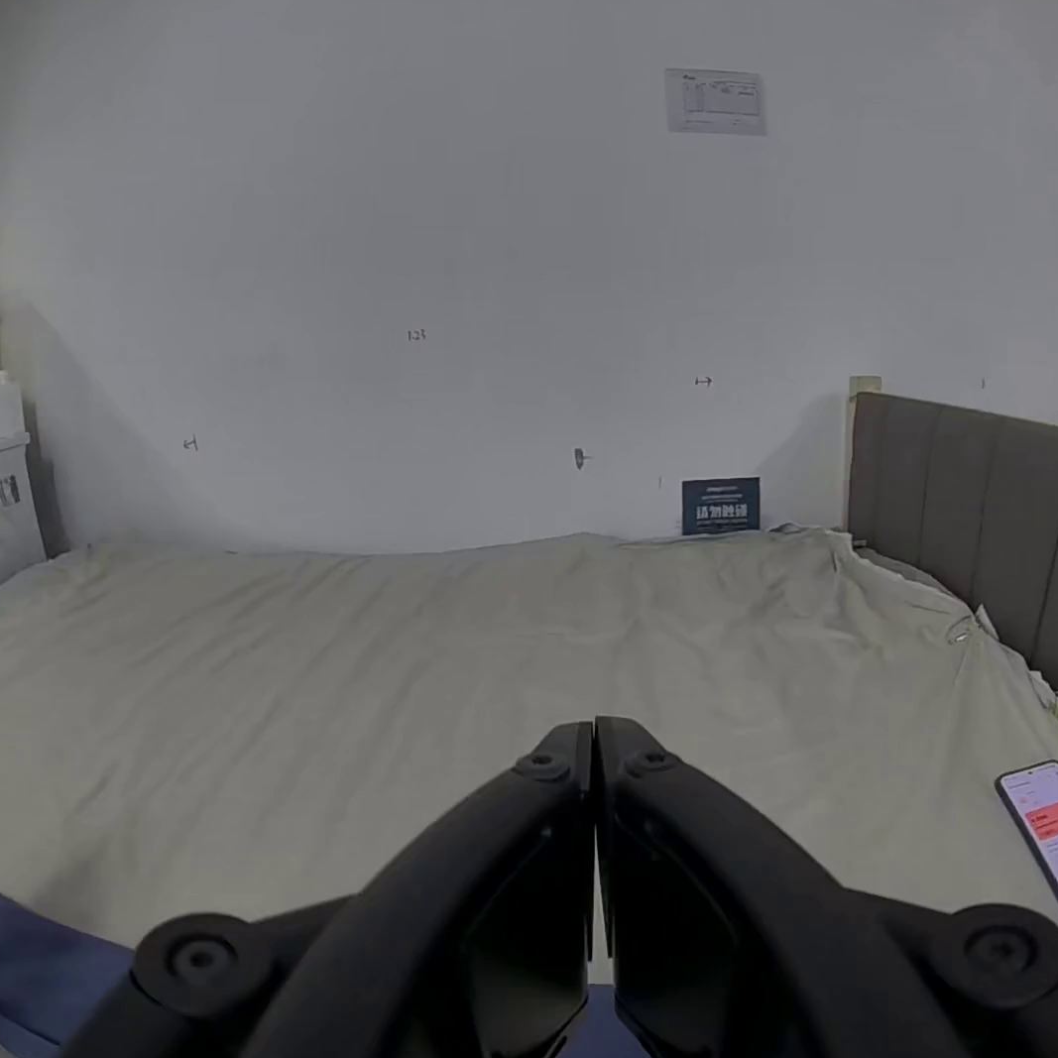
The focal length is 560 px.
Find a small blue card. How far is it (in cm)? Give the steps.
Position in the image: (712, 504)
Edge pixels: (683, 508), (758, 504)
Size in pixels = √((758 − 683)² + (508 − 504)²) = 75 px
Actual size ≈ 17.3 cm
Depth = focal length × actual size / size in pixels = 560 × 17.3 / 75 = 129.2 cm
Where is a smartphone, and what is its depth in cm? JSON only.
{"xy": [1035, 810], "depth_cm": 34.5}
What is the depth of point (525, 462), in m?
1.205
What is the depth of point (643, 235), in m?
1.112
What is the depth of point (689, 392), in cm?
118.6
